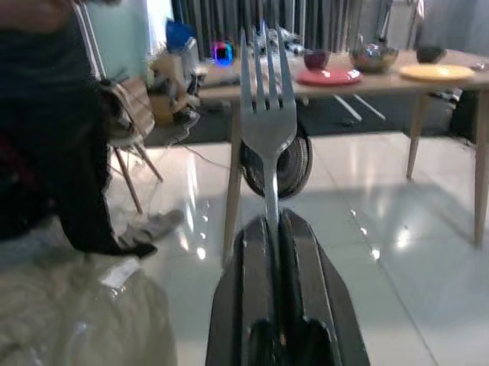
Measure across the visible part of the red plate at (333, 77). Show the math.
Real span ≈ 19.1 cm
Endpoints: (297, 77), (361, 77)
Span in the image = 361 − 297 = 64 px
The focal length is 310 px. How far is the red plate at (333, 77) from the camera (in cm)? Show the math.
Distance = focal length × real span / span in the image = 310 × 19.1 / 64 = 92.5 cm
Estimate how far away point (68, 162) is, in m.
0.849
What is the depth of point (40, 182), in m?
0.875
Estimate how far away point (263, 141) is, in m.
0.126
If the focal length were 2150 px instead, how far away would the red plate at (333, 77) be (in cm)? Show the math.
Distance = focal length × real span / span in the image = 2150 × 19.1 / 64 = 641.6 cm
